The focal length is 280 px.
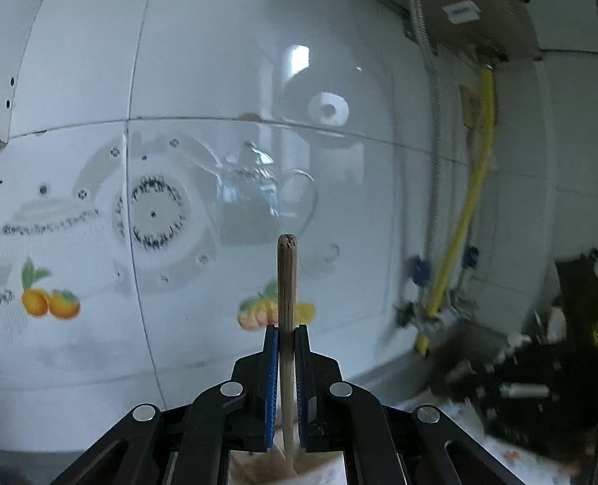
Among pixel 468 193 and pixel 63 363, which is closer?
pixel 63 363

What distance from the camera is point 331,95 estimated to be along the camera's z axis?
0.30 meters

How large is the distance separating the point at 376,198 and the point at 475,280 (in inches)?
15.91

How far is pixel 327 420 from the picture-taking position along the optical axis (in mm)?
67

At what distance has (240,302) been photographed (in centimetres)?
28.7

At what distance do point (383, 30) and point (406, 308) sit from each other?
1.455 ft

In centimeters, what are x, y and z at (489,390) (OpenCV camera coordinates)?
(14.6, 10.8, 15.7)

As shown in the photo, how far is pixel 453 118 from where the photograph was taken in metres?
0.44

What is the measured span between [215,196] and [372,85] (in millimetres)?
254

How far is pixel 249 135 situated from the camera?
0.854 ft

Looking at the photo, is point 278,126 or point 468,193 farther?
point 468,193

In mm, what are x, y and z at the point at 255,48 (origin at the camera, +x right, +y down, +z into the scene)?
(-42, -203, 243)

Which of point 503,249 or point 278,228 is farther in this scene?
point 503,249

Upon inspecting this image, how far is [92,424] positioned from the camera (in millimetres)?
209

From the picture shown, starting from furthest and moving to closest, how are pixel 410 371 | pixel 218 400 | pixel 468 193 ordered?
pixel 410 371, pixel 468 193, pixel 218 400

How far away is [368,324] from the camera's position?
404mm

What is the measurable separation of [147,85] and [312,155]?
186 mm

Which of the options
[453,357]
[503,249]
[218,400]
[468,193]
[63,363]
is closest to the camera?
[218,400]

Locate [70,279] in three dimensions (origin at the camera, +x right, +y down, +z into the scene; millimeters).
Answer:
(-203, 29, 191)

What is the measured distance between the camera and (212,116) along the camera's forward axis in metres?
0.24

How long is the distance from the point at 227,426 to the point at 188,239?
209mm

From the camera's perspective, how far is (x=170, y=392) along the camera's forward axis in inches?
10.20
